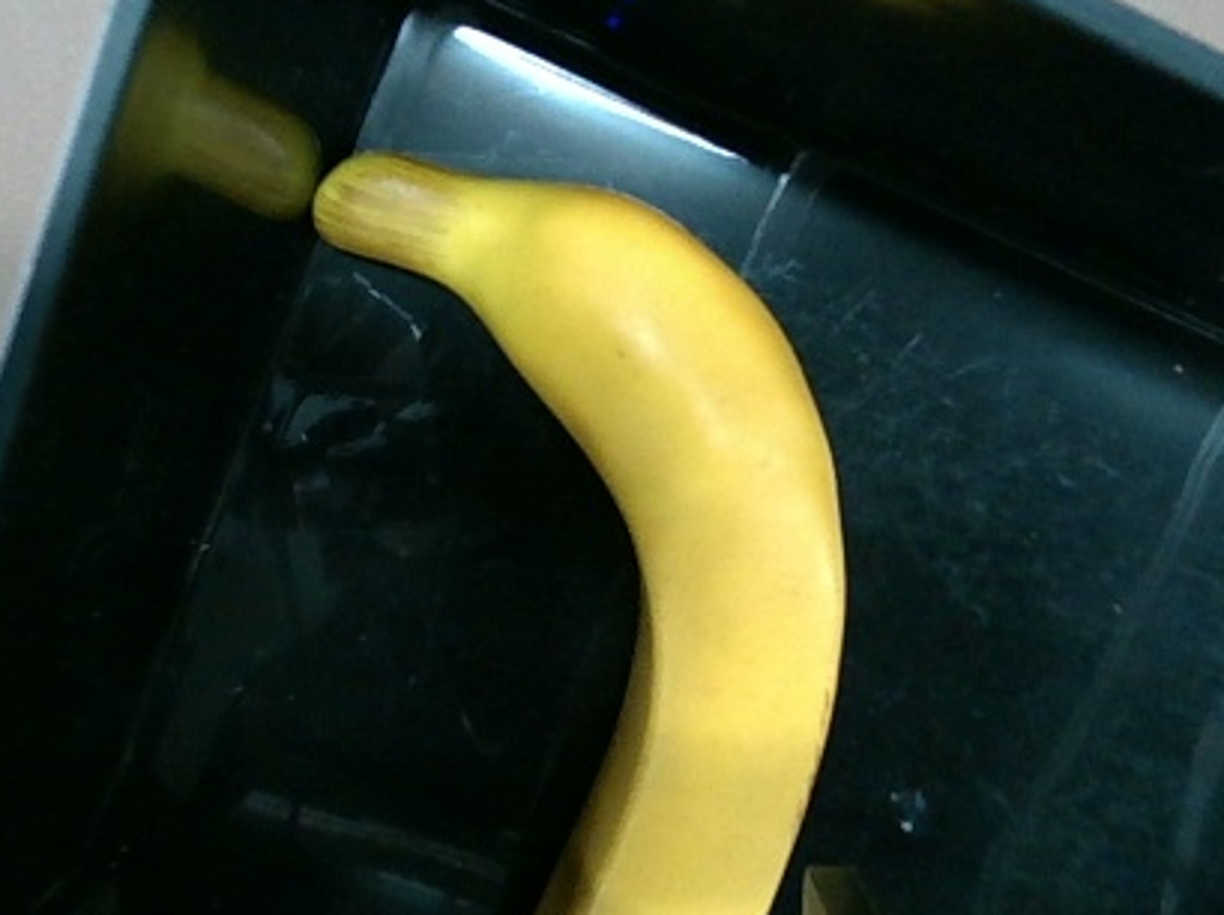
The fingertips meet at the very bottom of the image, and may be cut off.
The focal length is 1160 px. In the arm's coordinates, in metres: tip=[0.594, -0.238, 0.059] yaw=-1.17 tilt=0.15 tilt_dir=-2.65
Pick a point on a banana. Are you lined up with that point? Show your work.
Banana: at (641, 342)
Spot straight below the gripper: (484, 689)
Error right in the image: about 0.029 m
Error up in the image: about 0.073 m
Image right, in the arm's axes = (cos(yaw), sin(yaw)) = (cos(-1.17), sin(-1.17)) = (0.390, -0.921)
Image up, in the arm's axes = (-sin(yaw), cos(yaw)) = (0.921, 0.390)
Move = error right * image right + error up * image up = 0.029 * (0.390, -0.921) + 0.073 * (0.921, 0.390) = (0.079, 0.002) m
Target = tip + move = (0.594, -0.238) + (0.079, 0.002) = (0.673, -0.236) m
Length of the move = sqrt(0.079^2 + 0.002^2) = 0.079 m
Lined up (within 0.02 m)? 0.079 >= 0.02, so no
